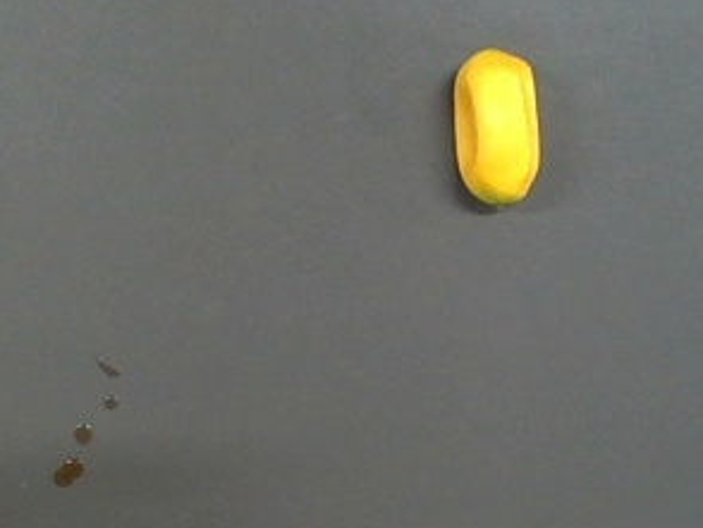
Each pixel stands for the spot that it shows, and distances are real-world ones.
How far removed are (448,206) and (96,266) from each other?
212mm

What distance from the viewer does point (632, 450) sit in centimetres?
56.7

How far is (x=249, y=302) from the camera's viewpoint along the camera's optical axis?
55.3cm

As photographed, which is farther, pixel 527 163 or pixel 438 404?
pixel 438 404

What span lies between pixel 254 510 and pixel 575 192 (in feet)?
0.900

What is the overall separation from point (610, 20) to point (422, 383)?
0.770 feet

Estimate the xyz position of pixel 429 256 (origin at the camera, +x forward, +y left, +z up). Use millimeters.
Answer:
(552, -45, 3)

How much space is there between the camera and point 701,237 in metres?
0.553

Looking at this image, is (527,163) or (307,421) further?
(307,421)

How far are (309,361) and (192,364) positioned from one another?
7.1cm

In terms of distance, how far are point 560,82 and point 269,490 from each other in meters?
0.300

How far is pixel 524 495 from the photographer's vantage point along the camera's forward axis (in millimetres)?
569

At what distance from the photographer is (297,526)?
56.9 cm

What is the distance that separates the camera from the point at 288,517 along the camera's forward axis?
56.8 cm

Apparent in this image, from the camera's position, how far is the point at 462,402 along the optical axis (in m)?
0.562

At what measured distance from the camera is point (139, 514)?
0.567m

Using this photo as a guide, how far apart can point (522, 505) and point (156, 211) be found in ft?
0.946

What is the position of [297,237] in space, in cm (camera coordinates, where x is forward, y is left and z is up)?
(55.0, 3.2, 1.5)

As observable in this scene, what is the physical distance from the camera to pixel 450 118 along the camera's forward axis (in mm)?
544

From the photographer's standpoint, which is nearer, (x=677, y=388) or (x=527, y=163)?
(x=527, y=163)

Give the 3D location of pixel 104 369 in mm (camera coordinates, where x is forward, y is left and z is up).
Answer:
(557, 152, -65)
